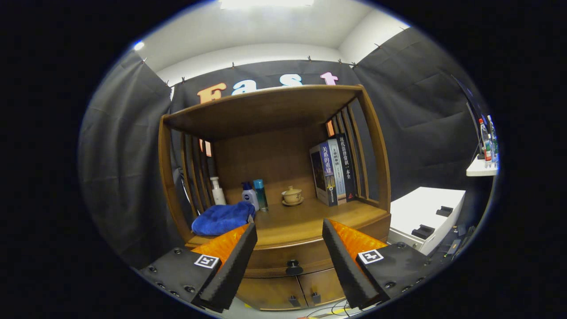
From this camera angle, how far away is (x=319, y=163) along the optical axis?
0.532 meters

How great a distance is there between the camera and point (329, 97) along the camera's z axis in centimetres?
38.6

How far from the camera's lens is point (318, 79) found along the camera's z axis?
0.982m

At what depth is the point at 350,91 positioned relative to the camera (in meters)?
0.345

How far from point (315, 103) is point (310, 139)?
0.280 metres

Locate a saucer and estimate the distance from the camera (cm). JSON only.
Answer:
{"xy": [294, 204], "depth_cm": 57.4}

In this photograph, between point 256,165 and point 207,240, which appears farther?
point 256,165

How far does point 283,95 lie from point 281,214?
44.7 cm

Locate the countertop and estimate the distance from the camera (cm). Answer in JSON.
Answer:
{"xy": [305, 221], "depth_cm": 39.9}

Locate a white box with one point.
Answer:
[427, 215]

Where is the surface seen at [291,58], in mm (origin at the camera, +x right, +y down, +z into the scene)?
(36, -1156, 996)

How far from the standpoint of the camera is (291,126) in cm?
64.2

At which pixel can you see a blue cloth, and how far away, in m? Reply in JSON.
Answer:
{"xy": [221, 218], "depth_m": 0.362}

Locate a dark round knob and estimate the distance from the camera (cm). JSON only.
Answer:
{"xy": [293, 267], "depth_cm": 27.8}

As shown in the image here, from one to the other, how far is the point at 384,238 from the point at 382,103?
4.252 feet

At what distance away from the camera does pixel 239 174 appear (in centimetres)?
65.3

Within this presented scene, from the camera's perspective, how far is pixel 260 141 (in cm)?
66.5

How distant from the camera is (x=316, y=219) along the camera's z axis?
40.5 cm

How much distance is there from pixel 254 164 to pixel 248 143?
0.117m

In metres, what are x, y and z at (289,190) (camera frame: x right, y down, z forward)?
(0.010, 0.120, 0.590)
